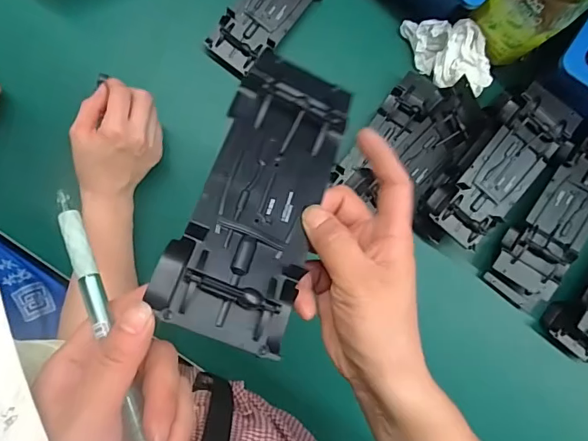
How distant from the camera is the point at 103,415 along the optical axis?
20.5cm

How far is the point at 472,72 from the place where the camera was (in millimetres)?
520

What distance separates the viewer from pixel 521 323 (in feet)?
1.91

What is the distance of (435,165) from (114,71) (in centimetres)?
39.3

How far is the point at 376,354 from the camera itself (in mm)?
251

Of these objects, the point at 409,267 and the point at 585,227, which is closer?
the point at 409,267

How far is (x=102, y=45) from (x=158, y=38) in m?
0.07

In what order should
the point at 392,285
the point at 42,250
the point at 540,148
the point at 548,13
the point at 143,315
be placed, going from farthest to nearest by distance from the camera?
the point at 42,250
the point at 540,148
the point at 548,13
the point at 392,285
the point at 143,315

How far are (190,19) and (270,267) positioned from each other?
1.322 feet

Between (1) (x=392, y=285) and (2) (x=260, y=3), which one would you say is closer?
(1) (x=392, y=285)

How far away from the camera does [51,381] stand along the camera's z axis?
214mm

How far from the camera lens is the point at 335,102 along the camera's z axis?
1.059 ft

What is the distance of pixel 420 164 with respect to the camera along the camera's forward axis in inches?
20.03

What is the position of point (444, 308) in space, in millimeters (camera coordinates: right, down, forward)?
(193, 112, 591)

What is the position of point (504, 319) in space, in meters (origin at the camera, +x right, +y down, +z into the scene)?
(0.266, 0.125, 0.583)

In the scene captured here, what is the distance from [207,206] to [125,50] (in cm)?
38.8

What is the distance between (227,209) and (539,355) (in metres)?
0.53

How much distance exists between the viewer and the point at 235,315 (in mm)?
244

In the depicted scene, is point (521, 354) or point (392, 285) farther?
point (521, 354)

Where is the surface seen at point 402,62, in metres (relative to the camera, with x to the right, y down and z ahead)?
(0.134, -0.197, 0.574)

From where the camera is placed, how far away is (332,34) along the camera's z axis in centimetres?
57.6

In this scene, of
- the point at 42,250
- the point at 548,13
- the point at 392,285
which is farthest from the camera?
the point at 42,250
